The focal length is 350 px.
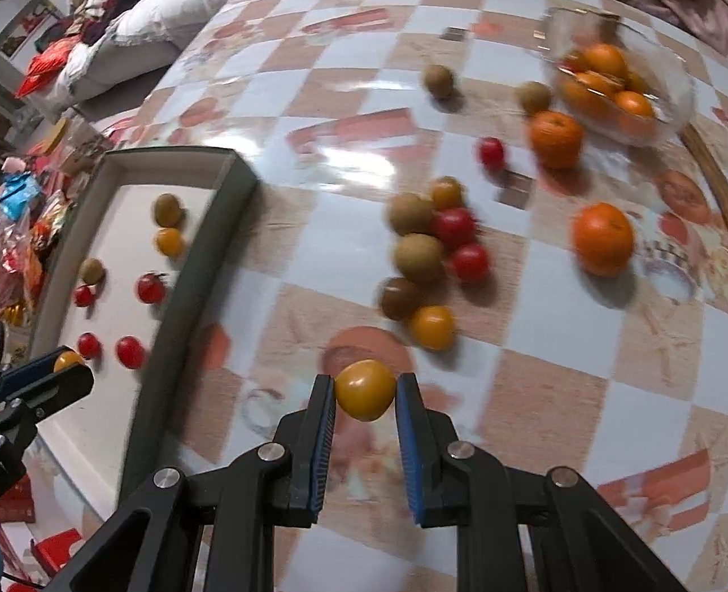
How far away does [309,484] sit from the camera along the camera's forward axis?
0.230 ft

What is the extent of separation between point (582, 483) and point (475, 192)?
168 mm

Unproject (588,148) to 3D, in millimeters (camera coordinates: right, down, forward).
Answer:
(149, -98, 180)

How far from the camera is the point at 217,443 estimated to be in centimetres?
18.8

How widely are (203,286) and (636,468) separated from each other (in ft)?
0.935

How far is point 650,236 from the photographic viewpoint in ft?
0.511

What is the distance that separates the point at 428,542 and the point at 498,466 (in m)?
0.115

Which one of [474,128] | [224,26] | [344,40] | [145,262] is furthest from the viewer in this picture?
[224,26]

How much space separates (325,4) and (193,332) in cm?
37.8

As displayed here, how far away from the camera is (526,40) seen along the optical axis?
217 mm

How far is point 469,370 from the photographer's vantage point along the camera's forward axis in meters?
0.167

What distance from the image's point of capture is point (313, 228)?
211 mm

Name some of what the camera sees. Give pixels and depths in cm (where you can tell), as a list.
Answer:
- tray [236,184]: 21.3 cm
- glass bowl [674,100]

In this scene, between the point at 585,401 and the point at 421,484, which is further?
the point at 585,401

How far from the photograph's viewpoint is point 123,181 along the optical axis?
0.287 meters

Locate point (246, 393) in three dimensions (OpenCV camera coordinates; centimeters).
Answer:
(-7.0, 5.8, 19.2)

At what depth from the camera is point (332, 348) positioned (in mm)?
187

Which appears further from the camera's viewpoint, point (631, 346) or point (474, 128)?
point (474, 128)
